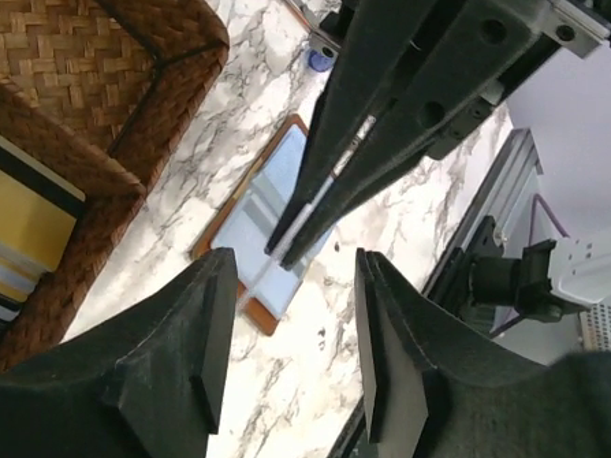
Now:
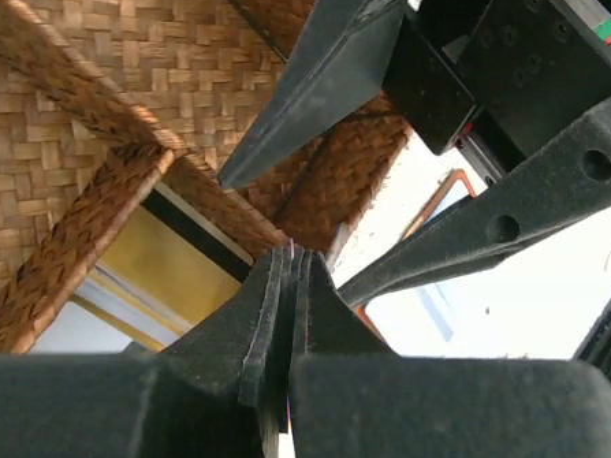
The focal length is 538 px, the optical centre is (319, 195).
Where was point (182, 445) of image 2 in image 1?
on the gripper
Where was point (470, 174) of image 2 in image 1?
[307, 117]
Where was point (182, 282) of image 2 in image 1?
[4, 213]
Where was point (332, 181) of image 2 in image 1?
[158, 115]
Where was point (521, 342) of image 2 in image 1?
hidden
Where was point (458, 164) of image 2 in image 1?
[294, 111]
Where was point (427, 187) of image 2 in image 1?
[268, 131]
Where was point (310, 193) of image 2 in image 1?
[139, 130]
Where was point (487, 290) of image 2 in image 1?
[334, 229]
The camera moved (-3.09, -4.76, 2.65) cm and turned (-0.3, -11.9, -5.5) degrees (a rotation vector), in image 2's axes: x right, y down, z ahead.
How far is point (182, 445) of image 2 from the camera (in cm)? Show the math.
In image 1: it moves with the camera, so can't triangulate
Estimated depth ≈ 4.7 cm
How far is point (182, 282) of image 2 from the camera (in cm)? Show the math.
In image 1: (4, 213)
Lens distortion: small
Corrected for the turn = (4, 213) rotated by (0.3, 11.9, 5.5) degrees = (139, 186)
Disparity in y = 186 − 282 = -96 px
Pixels from centre = 186 − 195 = -9 px
Depth = (focal length × move down − pixels from centre × move ahead) / disparity = (538 × (-4.76) − (-9) × 2.65) / (-96) = (-2560.88 − (-23.85)) / (-96) = -2537.03 / (-96) = 26.4 cm
